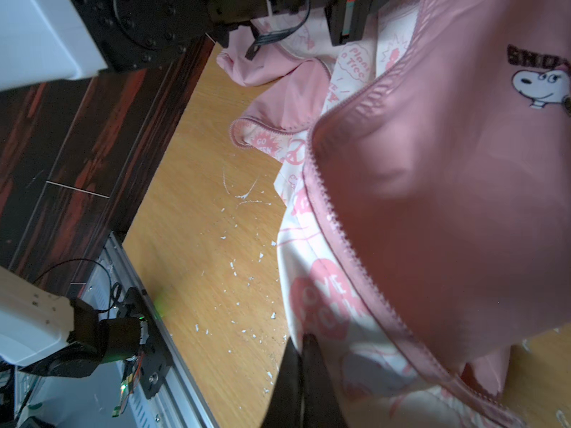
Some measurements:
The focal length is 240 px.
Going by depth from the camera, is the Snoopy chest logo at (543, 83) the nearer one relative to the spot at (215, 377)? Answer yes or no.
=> Yes.
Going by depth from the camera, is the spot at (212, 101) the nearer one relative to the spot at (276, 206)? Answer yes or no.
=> No.
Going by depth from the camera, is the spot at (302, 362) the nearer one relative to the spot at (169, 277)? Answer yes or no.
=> Yes.
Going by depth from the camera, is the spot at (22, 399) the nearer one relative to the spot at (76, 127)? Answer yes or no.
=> No.
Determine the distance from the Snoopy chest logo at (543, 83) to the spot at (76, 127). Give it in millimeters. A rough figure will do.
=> 718
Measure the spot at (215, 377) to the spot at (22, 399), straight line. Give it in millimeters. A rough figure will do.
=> 725
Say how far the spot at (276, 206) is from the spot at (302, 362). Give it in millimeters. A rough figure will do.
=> 273
